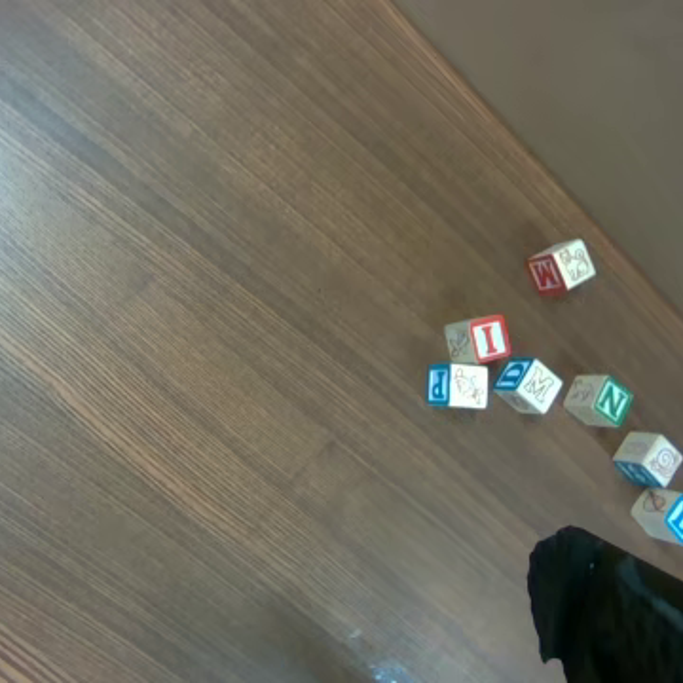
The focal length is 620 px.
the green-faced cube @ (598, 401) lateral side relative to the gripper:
right
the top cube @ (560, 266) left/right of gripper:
right
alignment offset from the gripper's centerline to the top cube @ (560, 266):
right 9.0 inches / down 3.1 inches
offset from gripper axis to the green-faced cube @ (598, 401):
right 10.2 inches / down 6.7 inches
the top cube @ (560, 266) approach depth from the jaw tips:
14.5 inches
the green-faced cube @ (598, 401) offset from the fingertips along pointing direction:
12.8 inches
